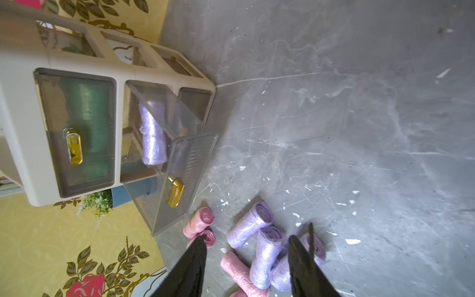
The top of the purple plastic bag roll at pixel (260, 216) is 0.035 m above the table.
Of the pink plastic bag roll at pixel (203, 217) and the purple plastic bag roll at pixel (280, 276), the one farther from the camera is the pink plastic bag roll.
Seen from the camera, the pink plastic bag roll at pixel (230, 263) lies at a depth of 0.333 m.
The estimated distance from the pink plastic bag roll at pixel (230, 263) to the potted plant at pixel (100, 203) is 0.410 m.
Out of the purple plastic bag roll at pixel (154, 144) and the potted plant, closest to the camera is the purple plastic bag roll.
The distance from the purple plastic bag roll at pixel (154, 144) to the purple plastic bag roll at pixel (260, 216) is 0.207 m.
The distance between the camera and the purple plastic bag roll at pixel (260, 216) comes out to 0.273 m.
